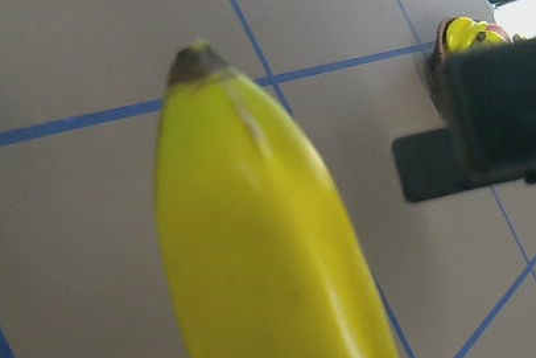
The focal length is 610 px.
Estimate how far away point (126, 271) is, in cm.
47.8
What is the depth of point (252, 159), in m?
0.123
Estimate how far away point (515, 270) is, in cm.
96.4
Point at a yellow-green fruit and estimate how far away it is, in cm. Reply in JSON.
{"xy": [281, 315], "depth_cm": 11.8}
